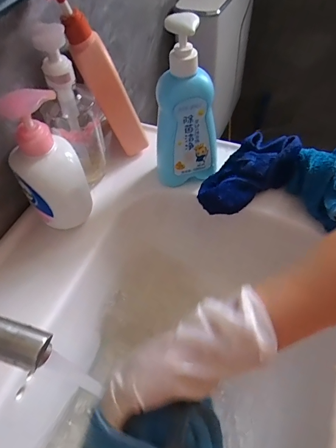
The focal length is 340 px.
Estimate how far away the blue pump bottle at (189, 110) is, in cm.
41.8
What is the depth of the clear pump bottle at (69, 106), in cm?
42.7
